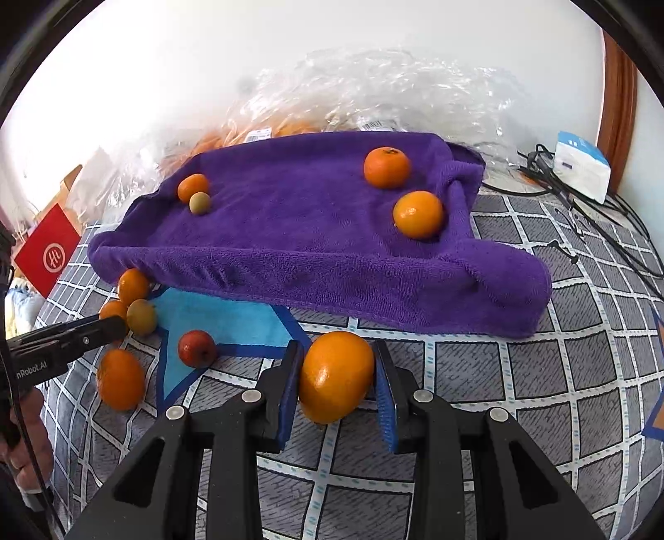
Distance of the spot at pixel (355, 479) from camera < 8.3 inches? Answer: yes
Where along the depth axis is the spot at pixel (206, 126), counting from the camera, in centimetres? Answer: Somewhere near 41.7 centimetres.
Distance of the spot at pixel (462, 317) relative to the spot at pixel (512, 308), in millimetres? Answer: That's roughly 29 millimetres.
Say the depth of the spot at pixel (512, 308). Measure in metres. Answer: I'd say 0.110 metres.
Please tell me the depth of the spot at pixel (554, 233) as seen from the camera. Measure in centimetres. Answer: Somewhere near 15.5 centimetres.
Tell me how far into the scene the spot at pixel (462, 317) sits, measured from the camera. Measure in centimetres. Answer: 12.0 centimetres from the camera.
